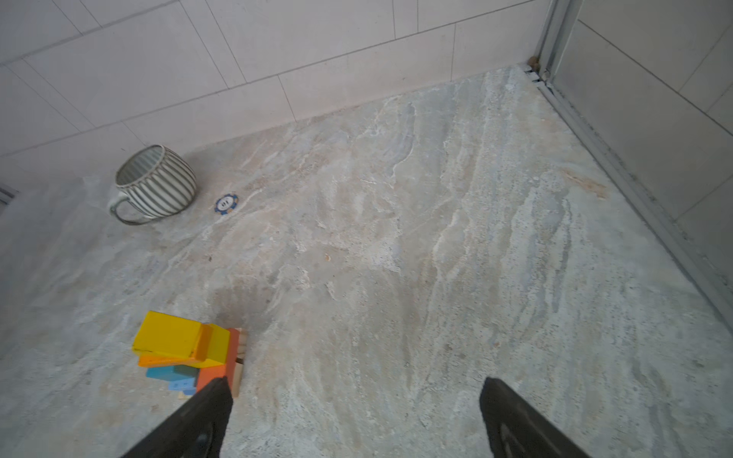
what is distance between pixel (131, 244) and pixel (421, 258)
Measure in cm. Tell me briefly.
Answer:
Around 46.3 cm.
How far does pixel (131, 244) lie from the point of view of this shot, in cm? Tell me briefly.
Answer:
About 42.5 cm from the camera.
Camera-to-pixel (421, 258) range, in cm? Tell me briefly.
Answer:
Estimated at 29.9 cm.
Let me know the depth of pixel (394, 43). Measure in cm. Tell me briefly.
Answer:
Looks like 43.5 cm.
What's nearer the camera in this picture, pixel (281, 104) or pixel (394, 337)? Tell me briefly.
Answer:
Pixel (394, 337) is in front.
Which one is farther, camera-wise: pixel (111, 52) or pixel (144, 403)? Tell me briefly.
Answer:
Pixel (111, 52) lies farther out.
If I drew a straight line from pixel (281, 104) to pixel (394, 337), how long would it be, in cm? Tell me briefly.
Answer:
Roughly 45.8 cm in a straight line.
